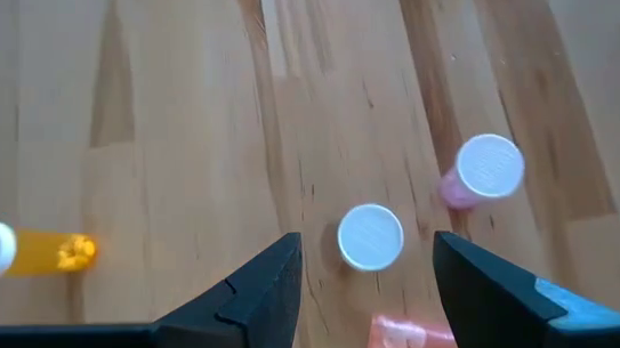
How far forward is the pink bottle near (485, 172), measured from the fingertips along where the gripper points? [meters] 0.043 m
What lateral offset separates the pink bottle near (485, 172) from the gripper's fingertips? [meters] right: 0.048 m
